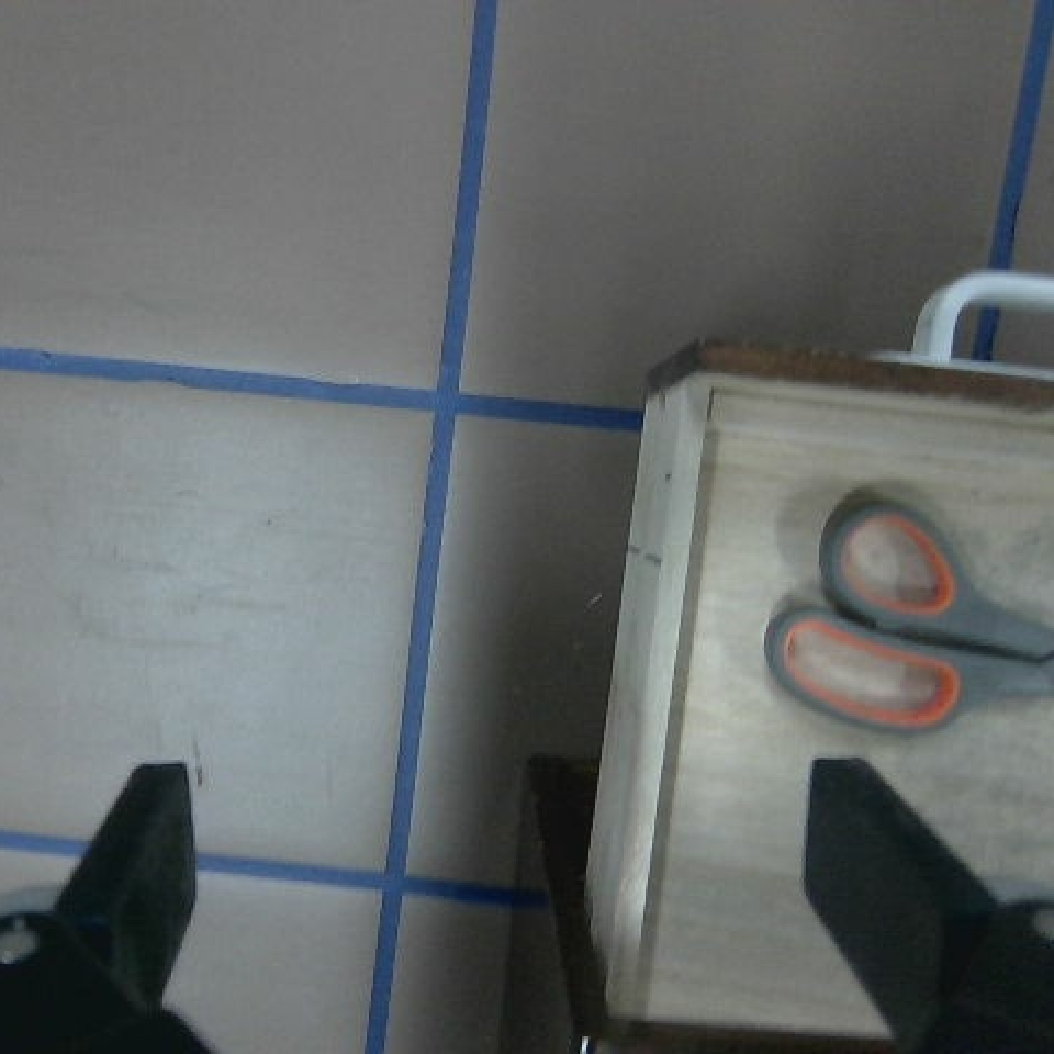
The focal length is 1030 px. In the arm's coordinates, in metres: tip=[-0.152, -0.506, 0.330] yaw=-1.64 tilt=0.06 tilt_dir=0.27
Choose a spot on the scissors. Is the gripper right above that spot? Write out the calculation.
Scissors: pixel (914, 646)
Going straight down, the gripper lands at: (481, 500)
Offset right in the picture ≈ 0.149 m
Offset up in the picture ≈ -0.036 m
Picture right, in the arm's axes = (cos(yaw), sin(yaw)) = (cos(-1.64), sin(-1.64)) = (-0.069, -0.998)
Picture up, in the arm's axes = (-sin(yaw), cos(yaw)) = (0.998, -0.069)
Move = offset right × picture right + offset up × picture up = 0.149 × (-0.069, -0.998) + (-0.036) × (0.998, -0.069) = (-0.046, -0.146) m
Target = tip + move = (-0.152, -0.506) + (-0.046, -0.146) = (-0.198, -0.652) m
Distance to move = √((-0.046)² + (-0.146)²) = 0.153 m
Lined up (within 0.02 m)? 0.153 ≥ 0.02, so no
